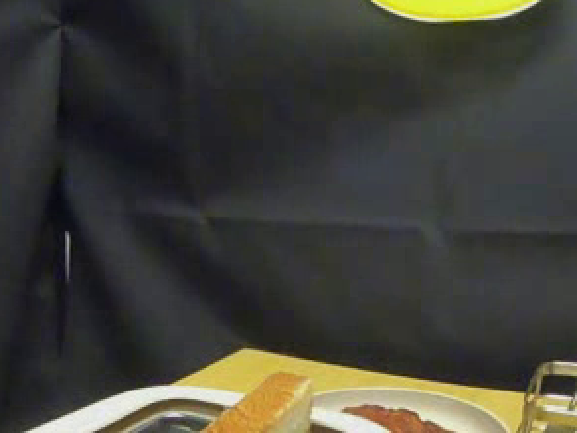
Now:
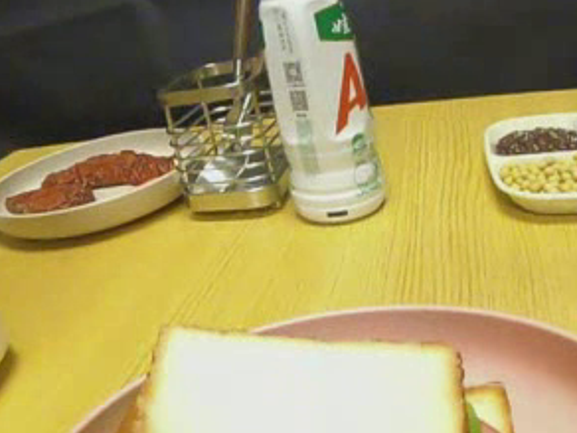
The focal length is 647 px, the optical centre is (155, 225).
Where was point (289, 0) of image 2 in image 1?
out of view
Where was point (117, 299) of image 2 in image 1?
out of view
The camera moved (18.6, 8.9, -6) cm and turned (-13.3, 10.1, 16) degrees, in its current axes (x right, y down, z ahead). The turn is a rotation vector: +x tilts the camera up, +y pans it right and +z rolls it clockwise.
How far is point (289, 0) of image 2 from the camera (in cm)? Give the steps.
Match in image 1: out of view, so can't triangulate
Estimated depth ≈ 36.8 cm
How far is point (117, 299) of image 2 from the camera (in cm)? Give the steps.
Match in image 1: out of view, so can't triangulate
Estimated depth ≈ 40.6 cm
